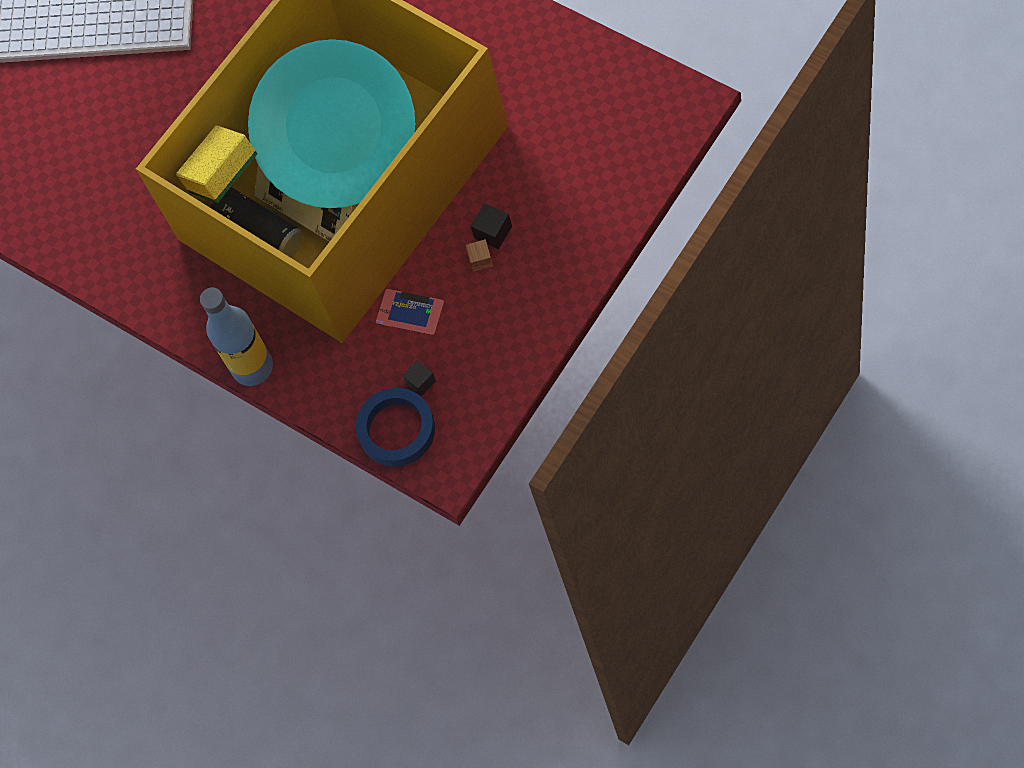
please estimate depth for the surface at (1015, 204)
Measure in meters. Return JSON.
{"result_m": 4.03}
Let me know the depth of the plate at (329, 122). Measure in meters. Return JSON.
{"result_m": 3.13}
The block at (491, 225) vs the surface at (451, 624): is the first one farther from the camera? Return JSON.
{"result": false}
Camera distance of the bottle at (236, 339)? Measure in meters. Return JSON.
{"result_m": 3.02}
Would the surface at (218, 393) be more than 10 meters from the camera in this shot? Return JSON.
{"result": false}
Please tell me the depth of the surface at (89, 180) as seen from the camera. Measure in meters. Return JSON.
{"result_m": 3.31}
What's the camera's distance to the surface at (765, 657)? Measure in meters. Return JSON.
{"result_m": 3.77}
